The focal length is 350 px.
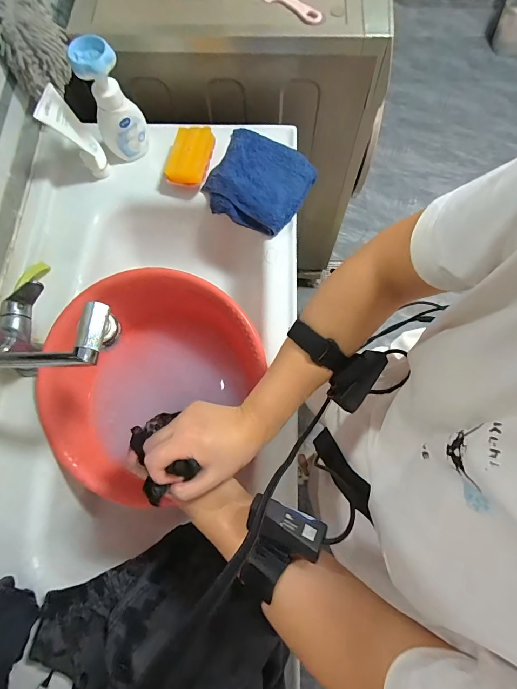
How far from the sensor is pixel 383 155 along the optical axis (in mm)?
1706

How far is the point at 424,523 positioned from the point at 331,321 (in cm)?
18.5

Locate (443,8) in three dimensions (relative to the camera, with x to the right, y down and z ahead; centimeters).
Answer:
(83.2, -151.1, 158.0)

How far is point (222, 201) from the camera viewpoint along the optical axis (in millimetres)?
662

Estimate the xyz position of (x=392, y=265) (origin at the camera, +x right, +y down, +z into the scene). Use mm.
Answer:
(124, -74, 326)

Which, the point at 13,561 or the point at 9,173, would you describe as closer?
the point at 13,561

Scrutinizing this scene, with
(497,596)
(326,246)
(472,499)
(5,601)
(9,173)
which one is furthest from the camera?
(326,246)

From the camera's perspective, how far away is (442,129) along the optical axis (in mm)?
1731

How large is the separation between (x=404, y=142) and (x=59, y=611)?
206.5cm

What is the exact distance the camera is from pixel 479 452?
23.0 cm

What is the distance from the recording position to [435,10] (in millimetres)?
1583

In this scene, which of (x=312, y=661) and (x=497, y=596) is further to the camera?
(x=312, y=661)

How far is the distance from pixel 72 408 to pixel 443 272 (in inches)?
22.35

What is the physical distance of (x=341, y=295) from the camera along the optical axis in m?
0.334

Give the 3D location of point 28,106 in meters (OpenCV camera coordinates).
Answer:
(-0.424, -0.439, 0.653)

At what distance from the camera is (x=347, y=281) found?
33.3cm

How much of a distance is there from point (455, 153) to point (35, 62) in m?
1.784

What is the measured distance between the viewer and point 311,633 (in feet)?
0.938

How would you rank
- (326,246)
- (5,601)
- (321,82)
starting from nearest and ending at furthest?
(5,601) < (321,82) < (326,246)

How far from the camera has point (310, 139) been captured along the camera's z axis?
846mm

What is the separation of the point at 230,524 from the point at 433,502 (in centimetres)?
18.9

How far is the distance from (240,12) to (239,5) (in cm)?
2.5

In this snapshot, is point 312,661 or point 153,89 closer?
point 312,661
